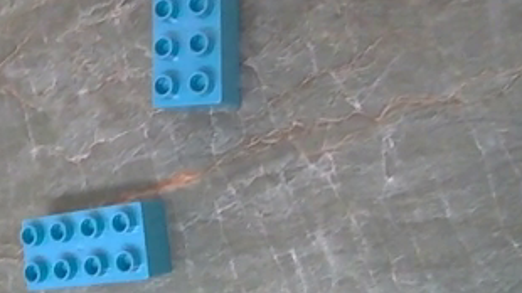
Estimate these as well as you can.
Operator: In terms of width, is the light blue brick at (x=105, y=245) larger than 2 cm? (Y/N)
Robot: Y
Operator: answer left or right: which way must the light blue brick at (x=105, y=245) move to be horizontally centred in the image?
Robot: right
